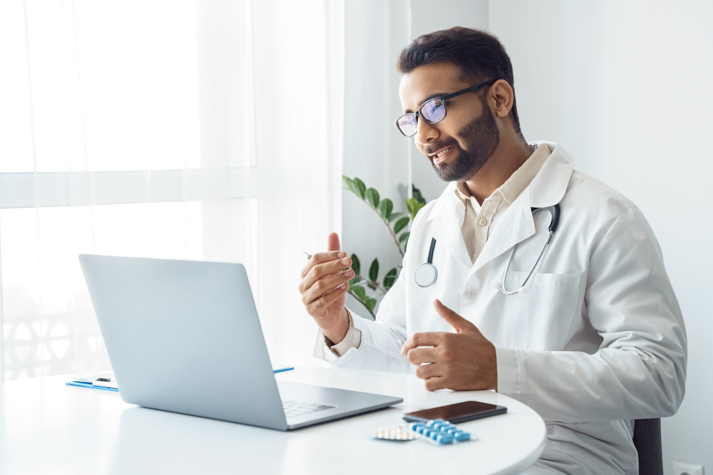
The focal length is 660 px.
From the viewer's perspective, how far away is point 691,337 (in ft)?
8.02

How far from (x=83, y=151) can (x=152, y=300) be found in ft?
3.55

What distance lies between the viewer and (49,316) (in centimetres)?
186

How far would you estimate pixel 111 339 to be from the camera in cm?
109

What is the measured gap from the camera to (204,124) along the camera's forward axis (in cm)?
221

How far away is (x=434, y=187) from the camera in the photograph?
3.22m

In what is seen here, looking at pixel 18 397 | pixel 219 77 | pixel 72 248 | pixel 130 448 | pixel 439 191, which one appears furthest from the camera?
pixel 439 191

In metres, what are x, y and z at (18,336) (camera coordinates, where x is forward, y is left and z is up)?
(1.82, 0.93, -0.27)

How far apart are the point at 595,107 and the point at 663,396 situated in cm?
176

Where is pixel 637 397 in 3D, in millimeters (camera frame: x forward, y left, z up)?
(1228, -522, -299)

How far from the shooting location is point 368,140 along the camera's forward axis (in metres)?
2.80

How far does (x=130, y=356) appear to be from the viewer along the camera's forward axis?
41.9 inches

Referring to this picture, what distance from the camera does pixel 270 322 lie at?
2.45 metres

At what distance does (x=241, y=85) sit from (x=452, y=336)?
146 centimetres

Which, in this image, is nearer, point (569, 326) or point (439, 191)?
point (569, 326)

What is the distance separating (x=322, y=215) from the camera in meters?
2.58

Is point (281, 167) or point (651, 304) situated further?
point (281, 167)

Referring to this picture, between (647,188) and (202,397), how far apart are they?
6.92 feet

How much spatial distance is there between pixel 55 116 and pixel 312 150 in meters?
0.98

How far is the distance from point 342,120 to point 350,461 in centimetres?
200

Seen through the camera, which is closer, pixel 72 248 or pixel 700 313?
pixel 72 248

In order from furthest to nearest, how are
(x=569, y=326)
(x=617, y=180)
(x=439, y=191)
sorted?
(x=439, y=191) → (x=617, y=180) → (x=569, y=326)

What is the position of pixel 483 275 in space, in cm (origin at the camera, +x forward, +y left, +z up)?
(152, -29, -9)
